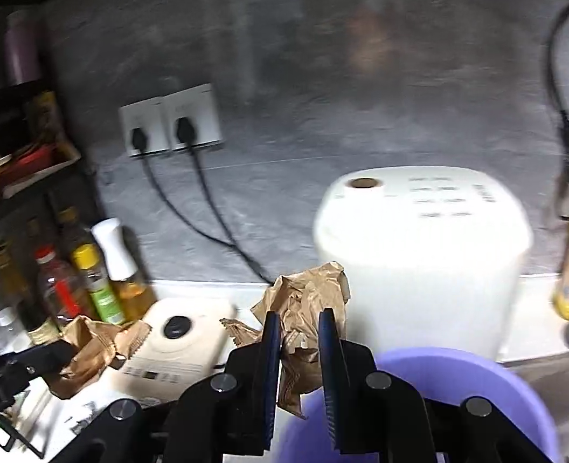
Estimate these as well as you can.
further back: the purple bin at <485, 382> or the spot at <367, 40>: The spot at <367, 40>.
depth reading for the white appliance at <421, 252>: 23.0 centimetres.
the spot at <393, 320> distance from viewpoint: 25.6 centimetres.
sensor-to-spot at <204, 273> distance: 59.6 centimetres.
